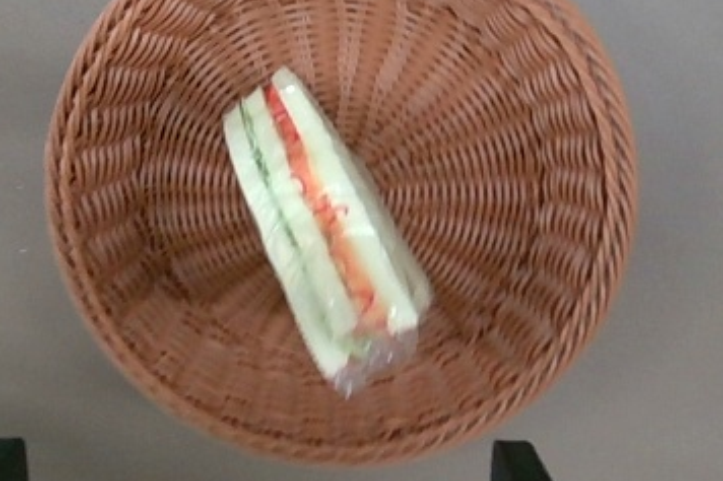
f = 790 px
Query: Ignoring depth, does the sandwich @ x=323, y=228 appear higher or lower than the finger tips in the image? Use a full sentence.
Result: In the image, the sandwich @ x=323, y=228 appears higher than the finger tips.
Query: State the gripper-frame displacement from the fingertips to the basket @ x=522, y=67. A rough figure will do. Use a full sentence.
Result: My fingers reach the basket @ x=522, y=67 once I move 11 cm to the right, 8 cm up and 25 cm forward.
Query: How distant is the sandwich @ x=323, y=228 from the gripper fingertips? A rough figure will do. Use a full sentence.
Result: The straight-line distance between the gripper tips and the sandwich @ x=323, y=228 is 19 cm.
